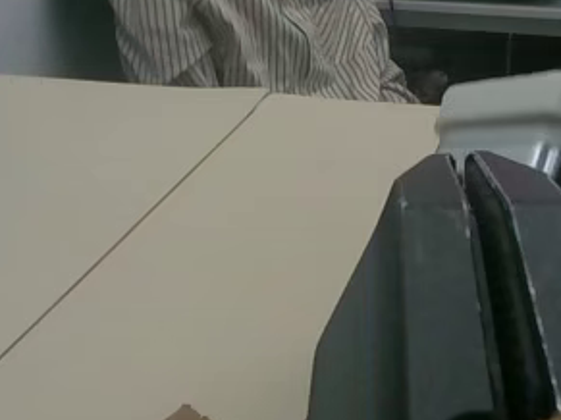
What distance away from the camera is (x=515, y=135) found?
190 millimetres

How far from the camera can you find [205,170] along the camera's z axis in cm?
59.0

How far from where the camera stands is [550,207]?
0.074m

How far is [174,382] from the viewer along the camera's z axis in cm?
38.3

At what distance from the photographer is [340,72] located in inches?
43.18

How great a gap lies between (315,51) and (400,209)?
1016mm

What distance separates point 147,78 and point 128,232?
55.2 centimetres

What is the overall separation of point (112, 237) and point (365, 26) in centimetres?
74.6

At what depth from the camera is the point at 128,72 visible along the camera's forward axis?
1056 millimetres

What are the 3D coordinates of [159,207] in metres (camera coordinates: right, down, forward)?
(-0.082, -0.003, 0.538)

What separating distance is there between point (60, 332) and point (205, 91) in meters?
0.383

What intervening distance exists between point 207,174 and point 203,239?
95 millimetres

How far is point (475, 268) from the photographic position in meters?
0.068

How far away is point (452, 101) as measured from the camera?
0.212 m

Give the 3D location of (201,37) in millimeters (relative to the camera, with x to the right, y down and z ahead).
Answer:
(-104, -228, 1007)

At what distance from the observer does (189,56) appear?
3.273 feet

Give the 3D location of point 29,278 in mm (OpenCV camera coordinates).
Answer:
(-143, 38, 467)
